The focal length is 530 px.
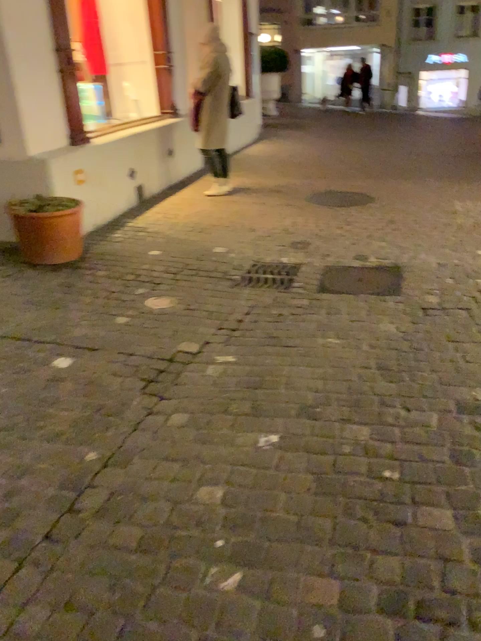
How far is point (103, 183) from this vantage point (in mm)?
4570

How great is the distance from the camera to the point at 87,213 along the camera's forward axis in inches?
172

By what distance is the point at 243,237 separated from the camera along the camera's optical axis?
4.37 meters

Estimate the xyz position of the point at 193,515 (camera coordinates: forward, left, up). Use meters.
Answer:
(1.66, 0.15, -0.64)

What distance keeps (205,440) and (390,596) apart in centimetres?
88

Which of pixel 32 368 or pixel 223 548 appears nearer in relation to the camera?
pixel 223 548

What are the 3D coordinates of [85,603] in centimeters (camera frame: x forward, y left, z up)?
(140, 41, -77)

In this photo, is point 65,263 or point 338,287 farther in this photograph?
point 65,263

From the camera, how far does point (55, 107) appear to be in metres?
4.28

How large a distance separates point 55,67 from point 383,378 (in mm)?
3513

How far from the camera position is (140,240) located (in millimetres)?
4352

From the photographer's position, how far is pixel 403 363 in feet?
8.01

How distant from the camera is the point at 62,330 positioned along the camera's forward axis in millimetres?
2896

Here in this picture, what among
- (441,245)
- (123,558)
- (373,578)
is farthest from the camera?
(441,245)

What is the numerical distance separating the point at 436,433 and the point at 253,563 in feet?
2.96

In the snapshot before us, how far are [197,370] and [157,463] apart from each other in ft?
2.19

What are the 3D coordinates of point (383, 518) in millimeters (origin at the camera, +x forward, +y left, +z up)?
(1593, -435, -619)

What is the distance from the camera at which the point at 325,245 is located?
13.8 feet

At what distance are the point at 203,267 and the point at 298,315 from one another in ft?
3.37

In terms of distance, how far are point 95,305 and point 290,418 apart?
5.28 ft

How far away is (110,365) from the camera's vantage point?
2.56 m

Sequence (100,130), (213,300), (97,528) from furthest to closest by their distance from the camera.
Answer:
1. (100,130)
2. (213,300)
3. (97,528)

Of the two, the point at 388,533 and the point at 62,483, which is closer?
the point at 388,533
